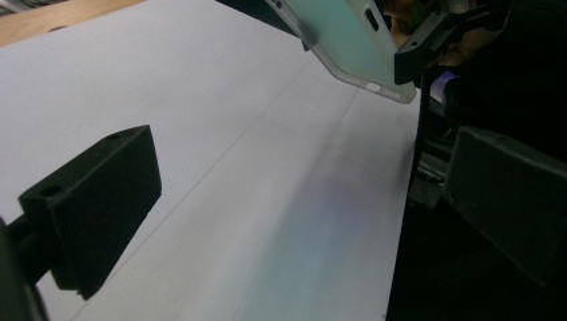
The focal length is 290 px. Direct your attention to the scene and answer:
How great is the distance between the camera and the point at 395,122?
0.433 meters

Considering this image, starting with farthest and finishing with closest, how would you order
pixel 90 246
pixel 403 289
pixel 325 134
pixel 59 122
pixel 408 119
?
pixel 408 119
pixel 325 134
pixel 59 122
pixel 403 289
pixel 90 246

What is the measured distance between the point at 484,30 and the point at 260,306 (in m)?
0.289

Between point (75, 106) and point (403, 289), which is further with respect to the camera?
point (75, 106)

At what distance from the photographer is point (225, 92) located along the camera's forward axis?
38.2cm

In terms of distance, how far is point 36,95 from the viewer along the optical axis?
0.307m

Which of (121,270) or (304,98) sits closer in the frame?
(121,270)

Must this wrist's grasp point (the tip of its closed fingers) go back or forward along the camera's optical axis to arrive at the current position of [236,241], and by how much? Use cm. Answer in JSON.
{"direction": "forward", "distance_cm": 14.4}

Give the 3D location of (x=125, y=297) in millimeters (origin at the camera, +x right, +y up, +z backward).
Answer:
(-113, -97, -204)

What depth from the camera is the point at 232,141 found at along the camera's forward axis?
329mm

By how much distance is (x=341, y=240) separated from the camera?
27.8 cm

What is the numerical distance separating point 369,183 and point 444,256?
4.09 inches

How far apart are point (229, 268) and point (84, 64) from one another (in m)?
0.314

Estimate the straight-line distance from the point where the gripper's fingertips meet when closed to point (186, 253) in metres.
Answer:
0.172

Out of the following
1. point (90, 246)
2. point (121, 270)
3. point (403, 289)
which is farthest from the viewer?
point (403, 289)

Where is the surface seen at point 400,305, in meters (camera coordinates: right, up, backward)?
(0.100, -0.124, -0.247)

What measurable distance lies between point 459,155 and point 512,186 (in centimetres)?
1.7

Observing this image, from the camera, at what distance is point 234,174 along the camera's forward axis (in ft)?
0.979

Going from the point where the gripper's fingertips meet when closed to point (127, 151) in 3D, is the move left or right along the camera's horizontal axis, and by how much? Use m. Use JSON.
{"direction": "left", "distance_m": 0.044}

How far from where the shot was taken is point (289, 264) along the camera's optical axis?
0.249 meters

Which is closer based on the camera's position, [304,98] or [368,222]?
[368,222]

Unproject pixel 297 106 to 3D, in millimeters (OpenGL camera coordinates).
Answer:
(19, 75, -401)

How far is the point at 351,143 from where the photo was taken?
1.232 feet

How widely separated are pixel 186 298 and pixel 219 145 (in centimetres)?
16.1

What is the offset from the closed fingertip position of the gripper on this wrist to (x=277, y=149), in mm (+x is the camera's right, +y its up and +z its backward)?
(-12, 9, -229)

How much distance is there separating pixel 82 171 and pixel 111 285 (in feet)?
0.619

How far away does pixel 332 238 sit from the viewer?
276mm
